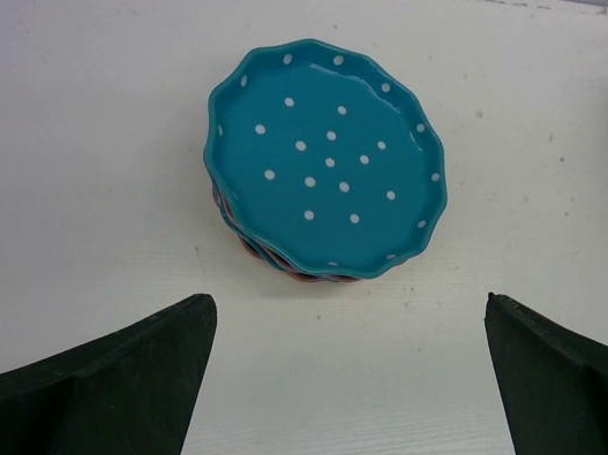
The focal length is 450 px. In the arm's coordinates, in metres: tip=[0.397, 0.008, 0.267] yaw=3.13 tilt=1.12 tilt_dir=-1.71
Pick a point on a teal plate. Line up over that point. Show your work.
Teal plate: pixel (323, 152)
Where the gripper would land: (289, 334)
Offset right in the image ≈ 0.016 m
Offset up in the image ≈ 0.136 m
Image right, in the arm's axes = (cos(yaw), sin(yaw)) = (cos(3.13), sin(3.13)) = (-1.000, 0.012)
Image up, in the arm's axes = (-sin(yaw), cos(yaw)) = (-0.012, -1.000)
Move = offset right × image right + offset up × image up = 0.016 × (-1.000, 0.012) + 0.136 × (-0.012, -1.000) = (-0.018, -0.136) m
New position = tip + move = (0.397, 0.008) + (-0.018, -0.136) = (0.379, -0.128) m
Distance to move = √((-0.018)² + (-0.136)²) = 0.137 m
Lined up before the move (within 0.02 m)? 0.137 ≥ 0.02, so no
